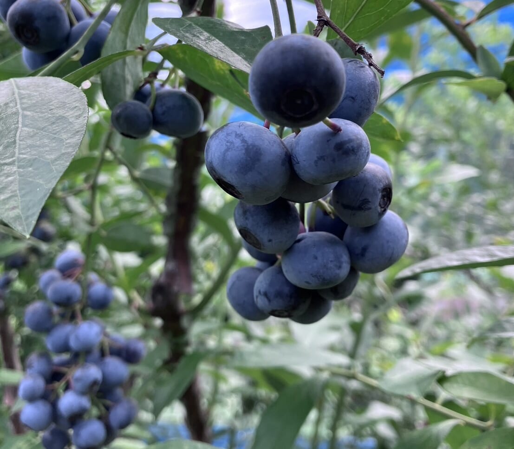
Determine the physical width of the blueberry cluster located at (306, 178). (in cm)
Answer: I'd estimate 3.5 cm.
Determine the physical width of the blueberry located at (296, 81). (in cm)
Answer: I'd estimate 1.6 cm.
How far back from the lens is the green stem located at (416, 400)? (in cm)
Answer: Somewhere near 23.9 cm.
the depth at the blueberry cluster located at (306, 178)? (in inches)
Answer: Approximately 5.3 in.
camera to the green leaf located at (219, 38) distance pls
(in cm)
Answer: About 13.9 cm from the camera.
